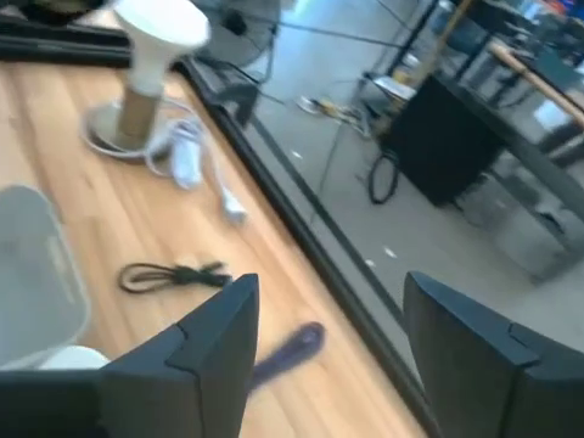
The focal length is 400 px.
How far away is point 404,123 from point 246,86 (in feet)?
6.756

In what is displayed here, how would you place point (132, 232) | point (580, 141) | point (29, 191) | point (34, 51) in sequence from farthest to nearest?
point (580, 141) → point (34, 51) → point (132, 232) → point (29, 191)

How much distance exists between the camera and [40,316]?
0.316 metres

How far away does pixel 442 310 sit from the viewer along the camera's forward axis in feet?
0.273

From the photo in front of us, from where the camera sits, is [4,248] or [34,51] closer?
[4,248]

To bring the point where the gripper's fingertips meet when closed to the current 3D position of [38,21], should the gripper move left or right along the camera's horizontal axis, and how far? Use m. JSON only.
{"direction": "left", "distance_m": 0.164}

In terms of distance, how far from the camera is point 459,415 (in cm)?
7.8

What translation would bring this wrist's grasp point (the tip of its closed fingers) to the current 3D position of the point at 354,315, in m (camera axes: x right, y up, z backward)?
(0.060, -0.092, -0.345)

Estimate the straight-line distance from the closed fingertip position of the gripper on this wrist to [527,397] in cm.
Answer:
5.6

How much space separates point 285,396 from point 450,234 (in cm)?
221.1

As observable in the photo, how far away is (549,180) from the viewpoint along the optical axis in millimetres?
2232

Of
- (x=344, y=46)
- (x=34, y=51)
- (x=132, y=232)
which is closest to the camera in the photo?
(x=132, y=232)

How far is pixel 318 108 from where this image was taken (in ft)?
8.588

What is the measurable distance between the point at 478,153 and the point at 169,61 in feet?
7.231

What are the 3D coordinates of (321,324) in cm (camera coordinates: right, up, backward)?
(3.3, -11.7, -43.8)

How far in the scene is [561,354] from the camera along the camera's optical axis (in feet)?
0.206

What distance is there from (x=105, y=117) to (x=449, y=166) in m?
2.236

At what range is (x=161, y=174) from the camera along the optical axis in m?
0.471

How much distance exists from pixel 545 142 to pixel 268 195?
2.756m

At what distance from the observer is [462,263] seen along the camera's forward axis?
2210mm

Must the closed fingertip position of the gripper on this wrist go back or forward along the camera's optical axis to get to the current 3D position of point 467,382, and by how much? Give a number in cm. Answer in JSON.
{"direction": "back", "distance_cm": 3.4}

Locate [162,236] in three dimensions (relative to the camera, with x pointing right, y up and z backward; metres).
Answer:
(-0.137, -0.019, -0.421)

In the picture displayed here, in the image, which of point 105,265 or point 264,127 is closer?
point 105,265

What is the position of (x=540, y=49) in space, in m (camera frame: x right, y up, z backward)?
(1.411, 0.962, -2.202)

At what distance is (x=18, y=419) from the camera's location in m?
0.036

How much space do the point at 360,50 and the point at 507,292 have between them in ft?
8.440
